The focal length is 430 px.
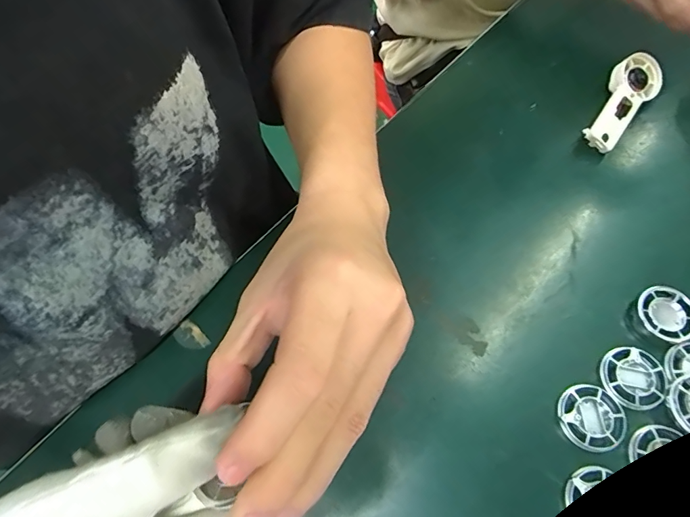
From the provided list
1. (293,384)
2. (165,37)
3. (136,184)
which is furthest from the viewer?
(136,184)

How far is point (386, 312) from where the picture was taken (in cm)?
16.8

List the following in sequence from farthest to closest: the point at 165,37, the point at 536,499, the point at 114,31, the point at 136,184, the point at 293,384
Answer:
the point at 536,499 > the point at 136,184 > the point at 165,37 > the point at 114,31 > the point at 293,384

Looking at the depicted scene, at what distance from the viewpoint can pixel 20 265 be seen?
202 mm

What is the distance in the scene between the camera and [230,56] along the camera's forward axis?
0.26 meters

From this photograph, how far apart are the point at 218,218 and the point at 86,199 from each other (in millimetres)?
109

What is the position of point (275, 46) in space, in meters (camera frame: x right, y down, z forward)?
(-0.050, -0.152, 0.311)

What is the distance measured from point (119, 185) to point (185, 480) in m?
0.14

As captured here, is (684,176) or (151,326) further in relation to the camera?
(684,176)

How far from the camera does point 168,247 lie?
0.28 meters

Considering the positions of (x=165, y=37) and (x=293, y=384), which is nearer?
(x=293, y=384)

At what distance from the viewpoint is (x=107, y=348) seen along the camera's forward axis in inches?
10.61

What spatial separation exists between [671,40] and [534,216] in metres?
0.23

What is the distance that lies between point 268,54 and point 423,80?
37.8 centimetres

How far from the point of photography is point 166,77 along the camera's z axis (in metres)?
0.21

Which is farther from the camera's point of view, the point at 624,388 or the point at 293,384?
the point at 624,388

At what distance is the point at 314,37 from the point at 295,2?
0.02 m

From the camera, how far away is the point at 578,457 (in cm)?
26.8

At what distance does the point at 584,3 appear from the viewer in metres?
0.44

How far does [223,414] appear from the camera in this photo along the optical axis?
165 millimetres

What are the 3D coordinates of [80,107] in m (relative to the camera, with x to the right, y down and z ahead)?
(-0.110, -0.062, 0.180)

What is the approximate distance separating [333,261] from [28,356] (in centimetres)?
19.2

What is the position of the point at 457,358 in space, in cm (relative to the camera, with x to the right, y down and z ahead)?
(7.7, 6.9, 29.8)
